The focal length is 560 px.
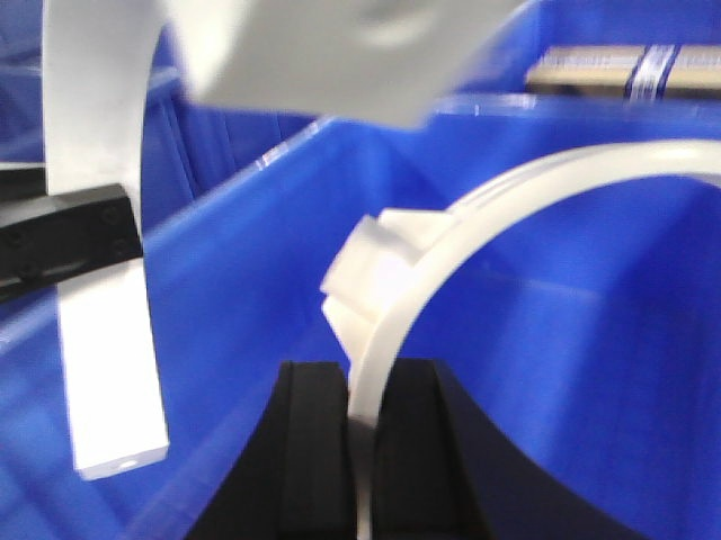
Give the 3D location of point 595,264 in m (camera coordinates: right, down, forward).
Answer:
(0.197, 0.009, 0.465)

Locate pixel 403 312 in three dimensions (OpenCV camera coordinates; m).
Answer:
(0.009, 0.011, 0.107)

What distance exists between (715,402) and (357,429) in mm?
324

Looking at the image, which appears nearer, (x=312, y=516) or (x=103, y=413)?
(x=312, y=516)

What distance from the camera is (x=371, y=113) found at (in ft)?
0.28

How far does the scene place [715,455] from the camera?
0.31m

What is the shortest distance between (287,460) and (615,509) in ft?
1.04

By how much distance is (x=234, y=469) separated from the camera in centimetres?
8.3

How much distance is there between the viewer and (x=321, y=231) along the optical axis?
477mm

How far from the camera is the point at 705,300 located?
42.2cm

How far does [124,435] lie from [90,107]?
0.329ft

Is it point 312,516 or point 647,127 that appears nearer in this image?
point 312,516

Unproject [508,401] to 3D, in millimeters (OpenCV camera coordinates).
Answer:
(109, 107, 407)

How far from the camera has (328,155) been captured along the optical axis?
1.528ft

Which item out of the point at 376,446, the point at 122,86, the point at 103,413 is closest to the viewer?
the point at 376,446

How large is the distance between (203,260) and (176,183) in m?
0.27

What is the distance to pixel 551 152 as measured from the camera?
436mm

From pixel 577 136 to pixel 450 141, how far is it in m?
0.10

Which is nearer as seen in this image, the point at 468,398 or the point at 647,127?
the point at 468,398

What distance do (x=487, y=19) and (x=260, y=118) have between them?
629mm

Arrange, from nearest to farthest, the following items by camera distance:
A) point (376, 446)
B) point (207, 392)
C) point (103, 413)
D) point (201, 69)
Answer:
point (201, 69) < point (376, 446) < point (103, 413) < point (207, 392)

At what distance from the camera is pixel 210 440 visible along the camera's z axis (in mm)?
395

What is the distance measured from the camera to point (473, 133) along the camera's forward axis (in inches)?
18.08
